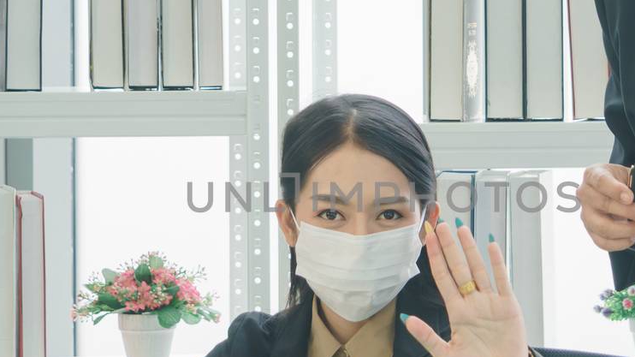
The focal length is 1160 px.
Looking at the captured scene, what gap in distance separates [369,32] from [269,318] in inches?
61.4

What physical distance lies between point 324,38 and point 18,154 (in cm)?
115

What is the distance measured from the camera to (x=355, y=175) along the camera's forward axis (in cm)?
142

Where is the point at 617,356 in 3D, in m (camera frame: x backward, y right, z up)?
(-1.34, 0.35, -0.21)

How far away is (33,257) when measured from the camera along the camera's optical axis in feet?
6.82

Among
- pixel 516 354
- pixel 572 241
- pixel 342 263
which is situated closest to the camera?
pixel 516 354

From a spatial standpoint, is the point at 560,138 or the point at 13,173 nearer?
the point at 560,138

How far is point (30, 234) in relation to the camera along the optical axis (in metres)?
2.08

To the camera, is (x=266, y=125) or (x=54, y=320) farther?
(x=54, y=320)

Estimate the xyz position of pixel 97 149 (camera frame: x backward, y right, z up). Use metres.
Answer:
(-3.05, -0.57, 0.08)

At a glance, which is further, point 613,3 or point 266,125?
point 266,125

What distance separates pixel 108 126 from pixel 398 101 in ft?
3.44

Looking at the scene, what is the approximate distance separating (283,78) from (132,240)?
114 centimetres

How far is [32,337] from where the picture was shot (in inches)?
82.2

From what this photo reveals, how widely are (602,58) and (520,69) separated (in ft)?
0.49

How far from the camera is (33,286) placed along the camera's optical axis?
2081mm

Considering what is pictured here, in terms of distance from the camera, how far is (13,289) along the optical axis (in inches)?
81.5

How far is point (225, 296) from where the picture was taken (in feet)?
10.0

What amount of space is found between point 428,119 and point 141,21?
0.54 meters

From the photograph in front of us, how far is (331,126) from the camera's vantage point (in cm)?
145

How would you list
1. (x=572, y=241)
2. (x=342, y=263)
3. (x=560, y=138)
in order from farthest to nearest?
(x=572, y=241) > (x=560, y=138) > (x=342, y=263)

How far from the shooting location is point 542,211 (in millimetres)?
2066

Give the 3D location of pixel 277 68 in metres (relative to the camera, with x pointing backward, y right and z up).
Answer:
(-2.05, -0.07, 0.19)
